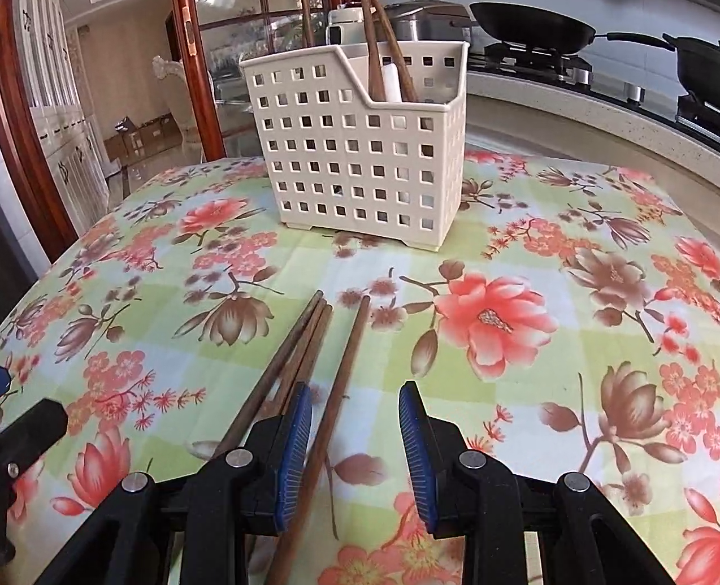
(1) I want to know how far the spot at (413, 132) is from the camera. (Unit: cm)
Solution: Roughly 19.6 cm.
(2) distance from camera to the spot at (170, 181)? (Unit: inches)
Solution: 18.6 in.
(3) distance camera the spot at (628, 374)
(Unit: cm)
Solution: Maybe 15.3 cm.
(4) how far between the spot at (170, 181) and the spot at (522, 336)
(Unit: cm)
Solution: Around 52.4 cm, point to point.
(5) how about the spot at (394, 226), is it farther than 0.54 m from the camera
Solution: No.
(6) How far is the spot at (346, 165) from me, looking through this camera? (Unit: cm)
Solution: Close to 23.2 cm.
